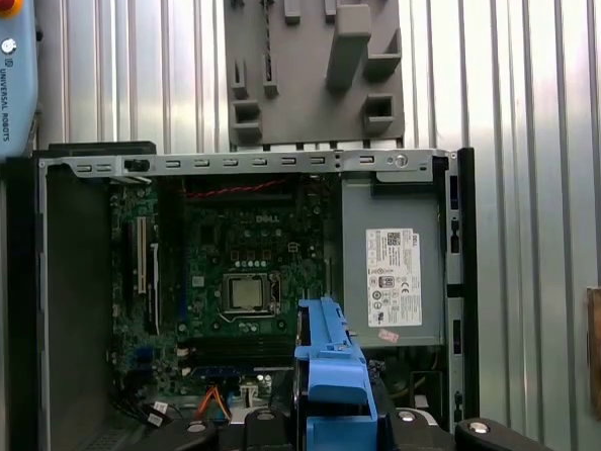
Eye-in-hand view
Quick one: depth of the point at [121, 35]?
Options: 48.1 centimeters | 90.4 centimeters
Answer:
48.1 centimeters
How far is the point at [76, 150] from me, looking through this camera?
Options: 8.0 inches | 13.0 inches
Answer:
13.0 inches
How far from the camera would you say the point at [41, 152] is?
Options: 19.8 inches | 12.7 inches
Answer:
12.7 inches
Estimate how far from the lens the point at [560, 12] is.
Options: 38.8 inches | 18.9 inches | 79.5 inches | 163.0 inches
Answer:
18.9 inches
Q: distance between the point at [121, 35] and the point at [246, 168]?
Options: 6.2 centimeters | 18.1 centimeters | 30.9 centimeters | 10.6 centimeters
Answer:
30.9 centimeters
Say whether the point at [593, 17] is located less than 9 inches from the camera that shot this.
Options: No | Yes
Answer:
No
